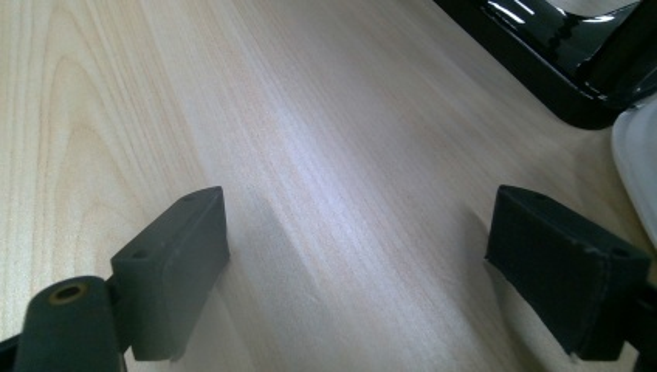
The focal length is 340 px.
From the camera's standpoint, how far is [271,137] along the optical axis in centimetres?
12.4

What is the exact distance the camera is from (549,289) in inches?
2.71

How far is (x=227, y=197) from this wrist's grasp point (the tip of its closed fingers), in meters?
0.043

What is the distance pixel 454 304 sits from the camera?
0.310 feet

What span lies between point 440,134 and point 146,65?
12.6 cm

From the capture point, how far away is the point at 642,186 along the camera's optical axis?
92 millimetres

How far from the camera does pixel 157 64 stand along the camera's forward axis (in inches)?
5.69

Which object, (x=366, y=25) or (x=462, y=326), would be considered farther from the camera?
(x=366, y=25)

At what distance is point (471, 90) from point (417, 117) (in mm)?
26

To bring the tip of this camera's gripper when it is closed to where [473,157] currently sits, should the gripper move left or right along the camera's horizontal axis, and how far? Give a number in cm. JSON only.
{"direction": "right", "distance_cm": 4.2}

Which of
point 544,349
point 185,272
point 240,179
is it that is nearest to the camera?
point 185,272

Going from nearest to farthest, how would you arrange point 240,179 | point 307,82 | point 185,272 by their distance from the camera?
point 185,272 → point 240,179 → point 307,82

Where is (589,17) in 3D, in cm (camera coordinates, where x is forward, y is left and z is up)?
(13.0, -10.2, 6.5)

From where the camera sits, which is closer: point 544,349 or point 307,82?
point 544,349

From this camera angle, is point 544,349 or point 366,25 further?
point 366,25

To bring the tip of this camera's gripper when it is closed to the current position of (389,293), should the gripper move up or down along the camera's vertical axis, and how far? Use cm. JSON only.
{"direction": "down", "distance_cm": 2.4}

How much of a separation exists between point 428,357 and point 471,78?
0.106 metres

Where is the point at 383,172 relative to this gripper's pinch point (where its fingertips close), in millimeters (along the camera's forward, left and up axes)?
(4, -10, 11)

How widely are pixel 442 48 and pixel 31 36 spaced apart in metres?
0.187

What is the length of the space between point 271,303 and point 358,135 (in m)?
0.065

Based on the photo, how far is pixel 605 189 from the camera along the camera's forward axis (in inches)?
4.36

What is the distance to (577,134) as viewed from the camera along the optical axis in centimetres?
12.2

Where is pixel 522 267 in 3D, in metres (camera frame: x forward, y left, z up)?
(0.076, -0.045, -0.019)

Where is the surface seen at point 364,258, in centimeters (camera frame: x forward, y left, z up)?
(10.2, -1.1, -2.2)

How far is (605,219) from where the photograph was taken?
10.6 cm

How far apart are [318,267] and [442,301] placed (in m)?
0.037

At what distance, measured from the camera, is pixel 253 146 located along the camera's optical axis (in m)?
0.123
